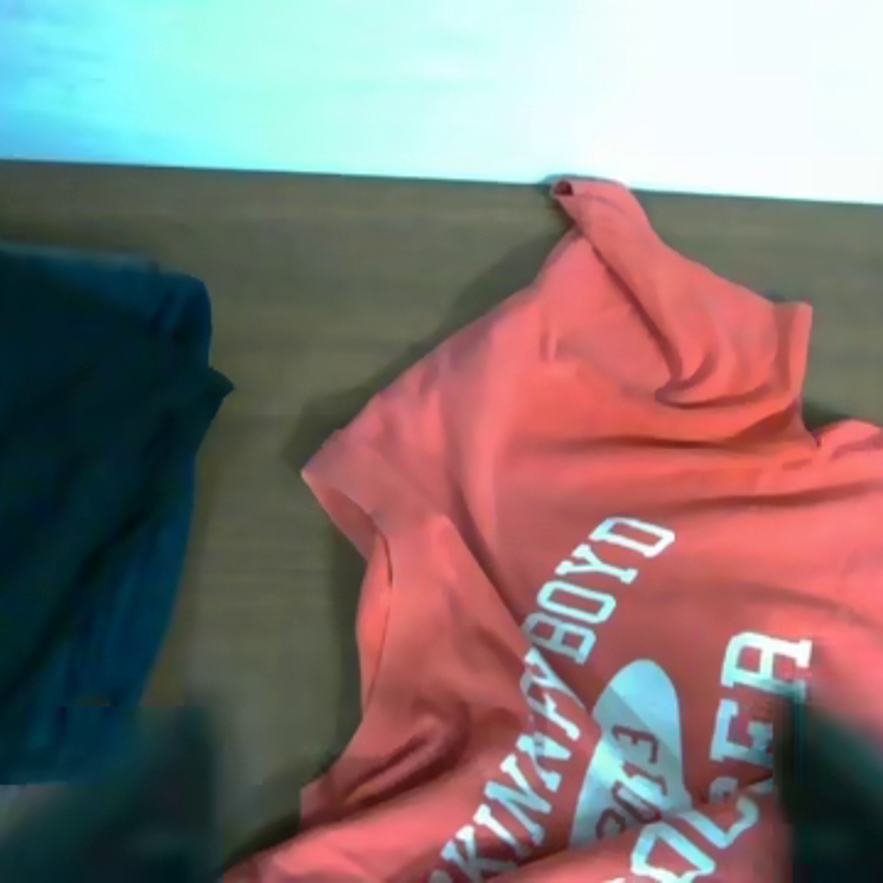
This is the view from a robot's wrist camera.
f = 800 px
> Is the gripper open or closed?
The gripper is open, with its blurry dark fingers far apart at the bottom corners.
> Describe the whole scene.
A crumpled red shirt with white lettering lies on a brown surface, with a dark blue piece of fabric to its left. A bright, pale area runs across the top of the photo. The blurry dark fingers of a gripper show at the bottom corners.
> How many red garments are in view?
There is one red garment.
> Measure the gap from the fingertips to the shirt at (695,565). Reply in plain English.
Distance from the fingertips to the shirt at (695,565): 38.2cm.
